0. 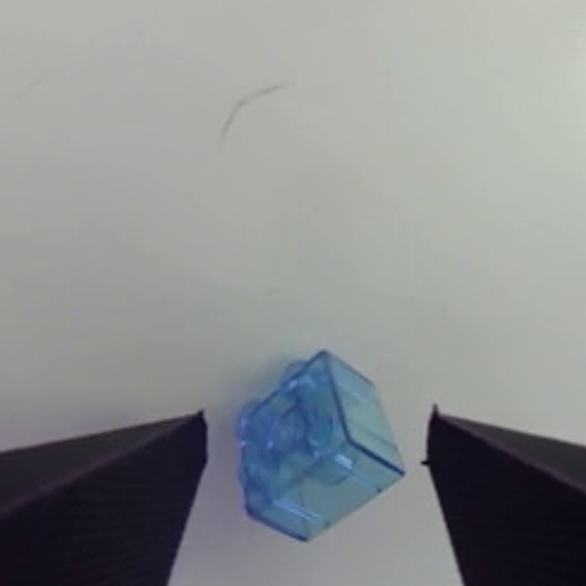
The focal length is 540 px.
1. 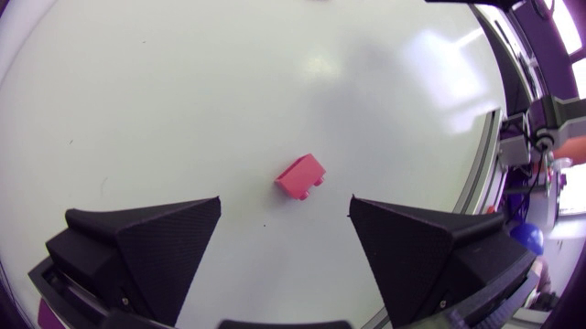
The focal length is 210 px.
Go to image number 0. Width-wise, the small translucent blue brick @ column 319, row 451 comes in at 4.1 centimetres.
